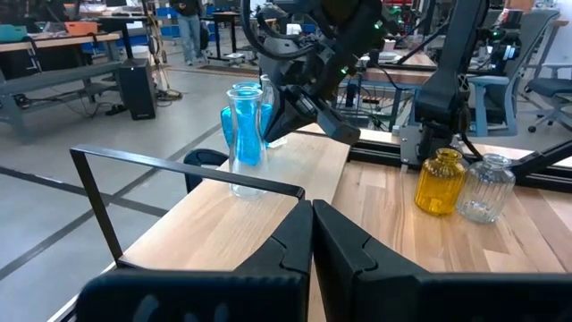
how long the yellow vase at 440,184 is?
around 10.5 centimeters
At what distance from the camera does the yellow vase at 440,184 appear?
around 43.6 centimeters
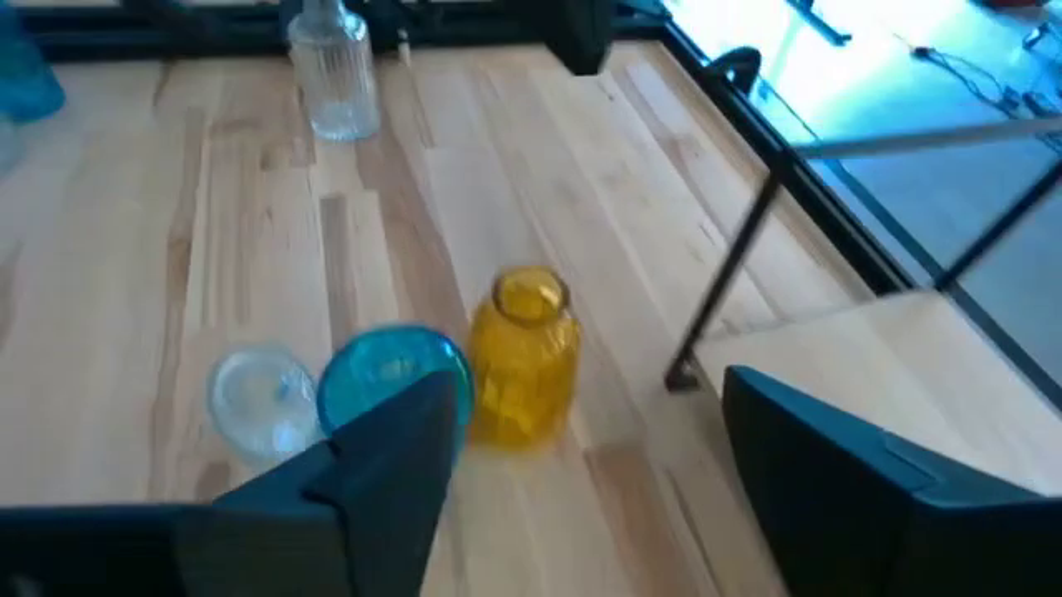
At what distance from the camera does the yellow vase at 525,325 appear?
around 24.3 centimeters
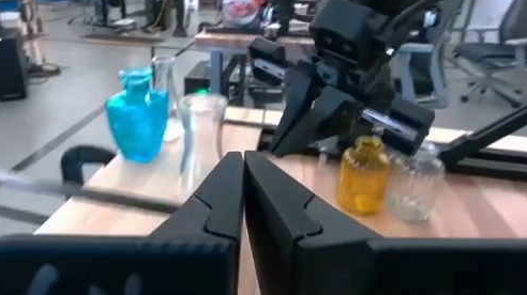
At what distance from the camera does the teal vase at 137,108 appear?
around 45.6 centimeters
